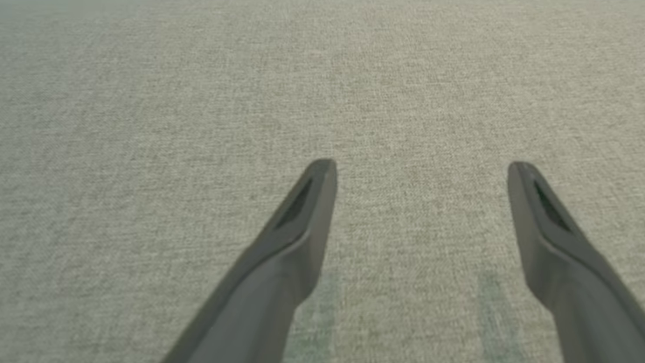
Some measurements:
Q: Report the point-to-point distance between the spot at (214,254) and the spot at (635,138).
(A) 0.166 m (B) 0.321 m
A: (A)
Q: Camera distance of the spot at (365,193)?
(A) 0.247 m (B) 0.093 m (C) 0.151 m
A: (C)
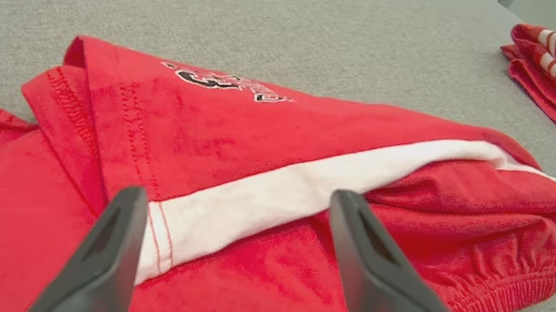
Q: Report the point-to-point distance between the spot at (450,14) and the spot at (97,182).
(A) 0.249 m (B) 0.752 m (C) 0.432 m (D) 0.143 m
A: (C)
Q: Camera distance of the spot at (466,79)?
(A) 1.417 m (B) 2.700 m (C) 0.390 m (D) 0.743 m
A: (C)
